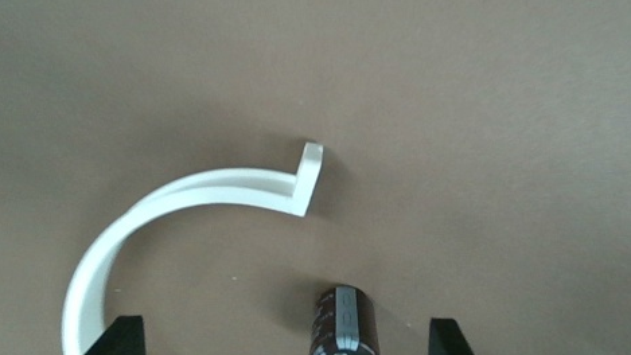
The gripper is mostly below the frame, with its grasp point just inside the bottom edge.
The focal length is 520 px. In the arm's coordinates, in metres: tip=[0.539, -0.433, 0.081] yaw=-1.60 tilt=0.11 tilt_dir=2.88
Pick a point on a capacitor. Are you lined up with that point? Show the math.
Capacitor: pixel (346, 350)
Spot straight below the gripper: (301, 253)
Offset right in the image ≈ 0.020 m
Offset up in the image ≈ -0.020 m
Image right, in the arm's axes = (cos(yaw), sin(yaw)) = (cos(-1.60), sin(-1.60)) = (-0.029, -1.000)
Image up, in the arm's axes = (-sin(yaw), cos(yaw)) = (1.000, -0.029)
Move = offset right × image right + offset up × image up = 0.020 × (-0.029, -1.000) + (-0.020) × (1.000, -0.029) = (-0.021, -0.019) m
Goal = tip + move = (0.539, -0.433) + (-0.021, -0.019) = (0.518, -0.452) m
Distance to move = √((-0.021)² + (-0.019)²) = 0.028 m
Lined up (within 0.02 m)? 0.028 ≥ 0.02, so no
